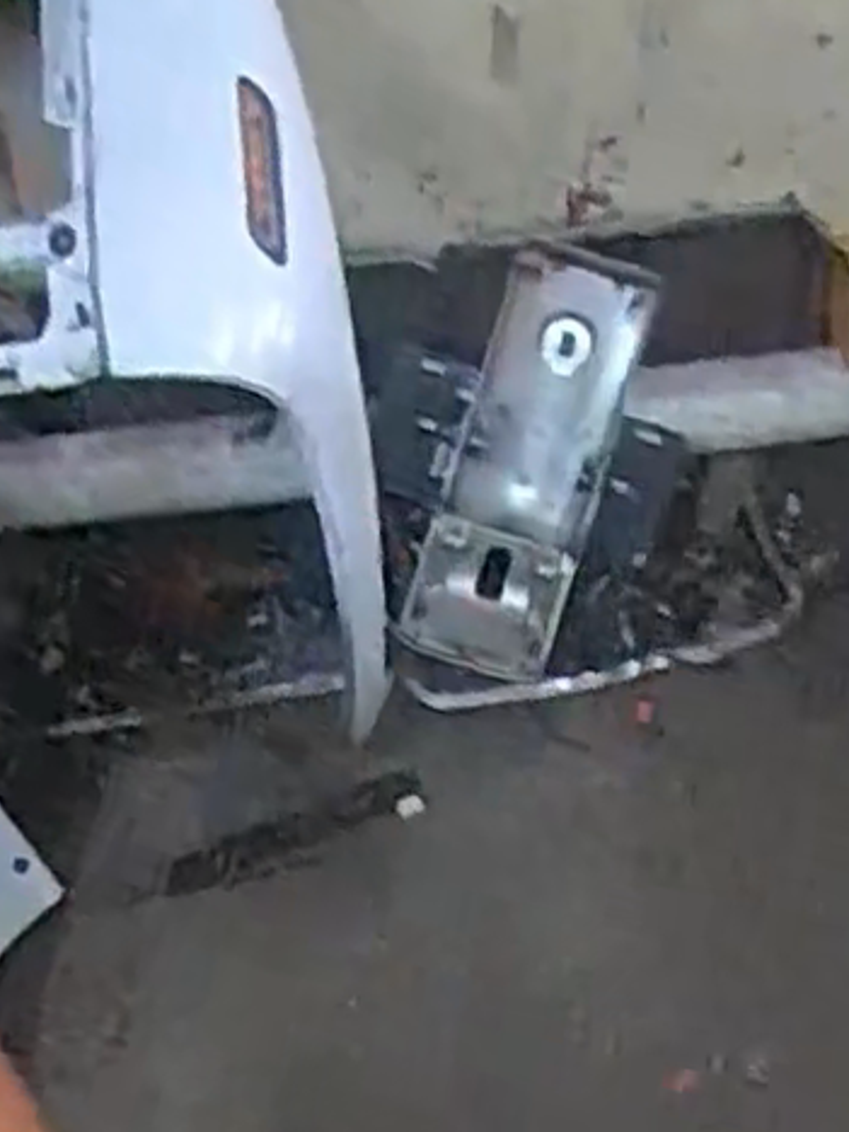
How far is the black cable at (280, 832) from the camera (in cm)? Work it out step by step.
Edges: (161, 886), (422, 786)
True span ≈ 26.2 cm
Apparent span = √((422 − 161)² + (886 − 786)²) = 280 px
Focal length ≈ 1590 px
Distance = focal length × true span ÷ apparent span = 1590 × 26.2 ÷ 280 = 148.8 cm
